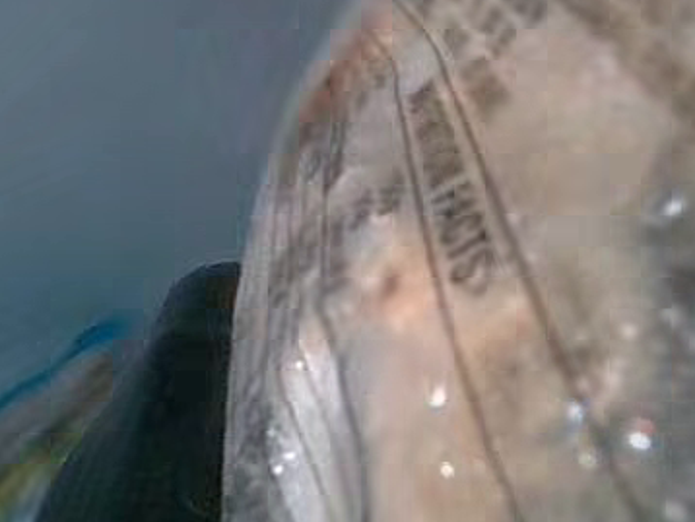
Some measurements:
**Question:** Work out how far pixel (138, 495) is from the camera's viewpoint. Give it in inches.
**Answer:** The camera is 2.4 inches from pixel (138, 495).

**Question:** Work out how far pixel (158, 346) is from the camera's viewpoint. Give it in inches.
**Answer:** The camera is 2.4 inches from pixel (158, 346).

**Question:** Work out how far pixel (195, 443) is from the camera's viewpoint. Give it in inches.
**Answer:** The camera is 2.4 inches from pixel (195, 443).

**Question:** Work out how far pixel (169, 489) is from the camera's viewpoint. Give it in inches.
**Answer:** The camera is 2.4 inches from pixel (169, 489).

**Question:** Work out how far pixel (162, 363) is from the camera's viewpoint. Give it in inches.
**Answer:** The camera is 2.4 inches from pixel (162, 363).

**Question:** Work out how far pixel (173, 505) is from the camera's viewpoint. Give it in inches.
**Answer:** The camera is 2.3 inches from pixel (173, 505).

